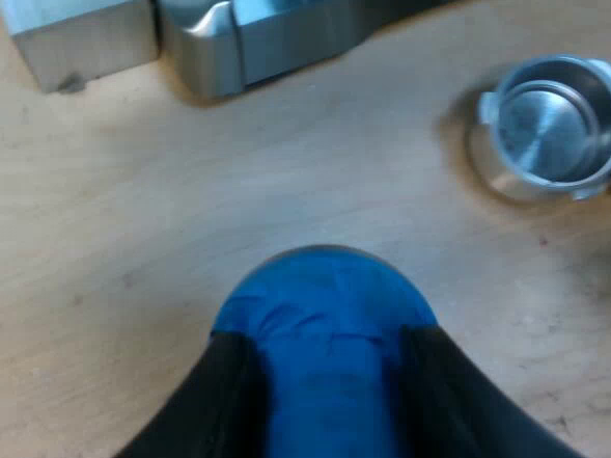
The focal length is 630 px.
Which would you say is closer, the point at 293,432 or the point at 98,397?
the point at 293,432

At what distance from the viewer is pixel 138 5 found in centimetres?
23.5

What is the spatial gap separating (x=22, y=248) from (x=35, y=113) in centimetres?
5.8

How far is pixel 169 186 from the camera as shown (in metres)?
0.274

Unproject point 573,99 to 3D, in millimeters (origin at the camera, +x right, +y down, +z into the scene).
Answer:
(118, -57, 281)

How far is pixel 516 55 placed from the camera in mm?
313

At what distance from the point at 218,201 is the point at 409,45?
0.393ft

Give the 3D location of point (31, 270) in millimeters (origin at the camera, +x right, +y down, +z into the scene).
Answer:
(-112, 17, 259)

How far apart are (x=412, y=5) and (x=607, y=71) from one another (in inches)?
3.60

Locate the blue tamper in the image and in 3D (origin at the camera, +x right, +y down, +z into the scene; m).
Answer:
(325, 287), at (0.004, 0.011, 0.120)

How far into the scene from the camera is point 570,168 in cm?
27.9

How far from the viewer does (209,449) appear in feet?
0.259

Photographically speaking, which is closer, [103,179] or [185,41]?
[185,41]

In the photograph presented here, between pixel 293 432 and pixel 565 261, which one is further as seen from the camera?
pixel 565 261

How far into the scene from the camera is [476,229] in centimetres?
29.3

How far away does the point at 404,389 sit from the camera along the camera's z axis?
0.364 ft

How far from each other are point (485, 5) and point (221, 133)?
0.483 feet

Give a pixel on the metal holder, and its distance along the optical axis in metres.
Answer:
[553, 131], 0.283 metres

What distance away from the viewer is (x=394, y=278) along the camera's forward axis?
0.414 feet
